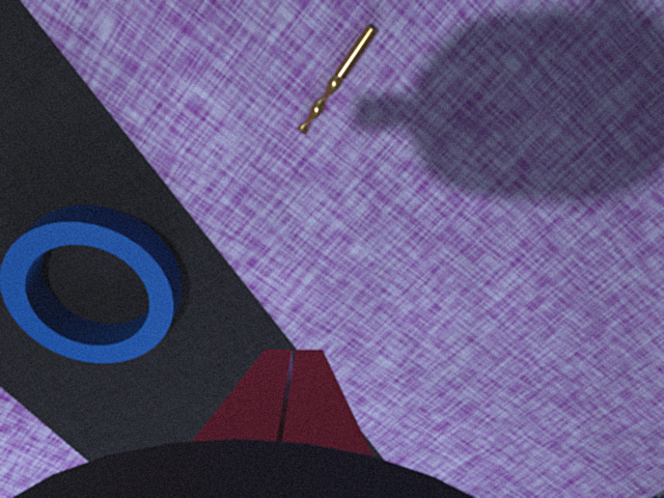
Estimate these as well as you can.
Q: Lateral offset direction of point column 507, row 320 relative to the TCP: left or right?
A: right
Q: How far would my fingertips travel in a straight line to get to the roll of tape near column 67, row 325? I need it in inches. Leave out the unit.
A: 11.9
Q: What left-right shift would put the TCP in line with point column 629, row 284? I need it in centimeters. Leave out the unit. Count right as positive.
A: 20.9
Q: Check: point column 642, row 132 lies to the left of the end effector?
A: no
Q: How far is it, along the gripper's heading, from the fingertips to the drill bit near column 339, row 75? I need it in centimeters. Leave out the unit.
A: 21.6
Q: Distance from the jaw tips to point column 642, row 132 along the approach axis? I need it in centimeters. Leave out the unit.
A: 22.8
